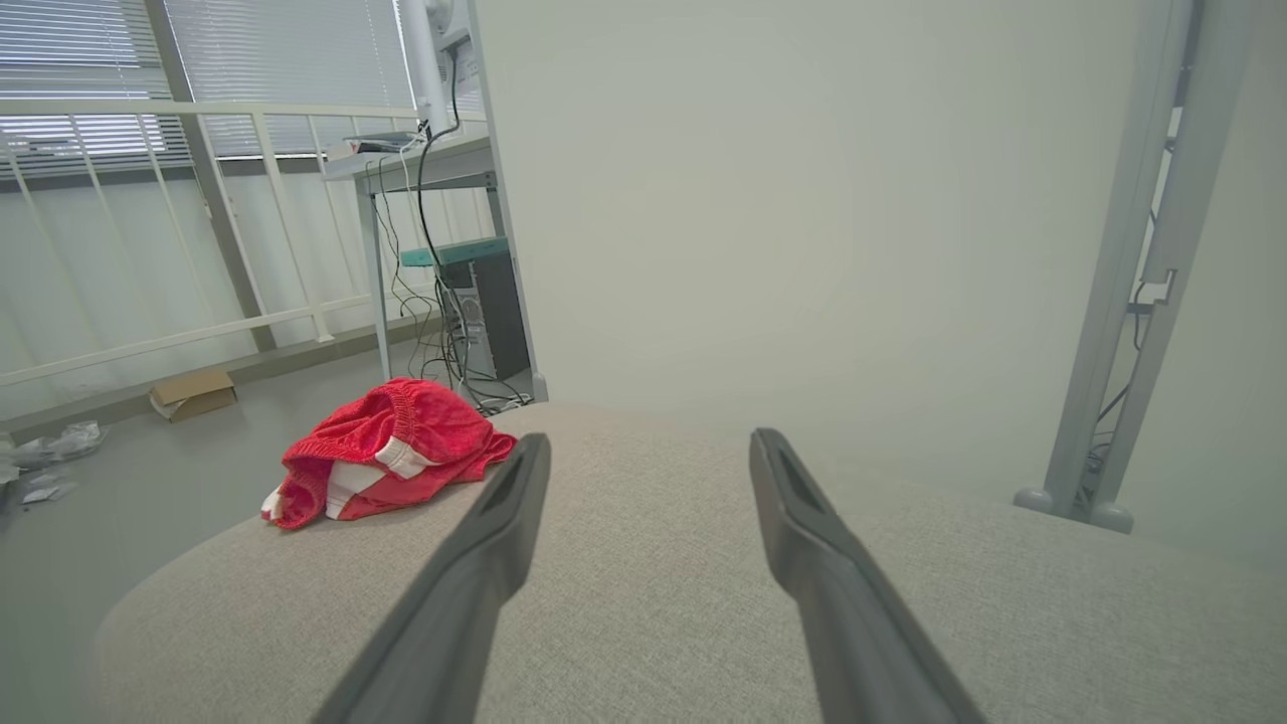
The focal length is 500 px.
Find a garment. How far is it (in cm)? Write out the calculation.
Location: (392, 442)
Edges: (360, 398), (401, 508)
Size in the image = sqrt((401 - 360)**2 + (508 - 398)**2) = 117 px
Physical size ~ 9.5 cm
Distance = focal length * physical size / size in the image = 500 * 9.5 / 117 = 40.6 cm
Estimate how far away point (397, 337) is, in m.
2.23
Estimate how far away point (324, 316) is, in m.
2.14
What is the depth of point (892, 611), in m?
0.07
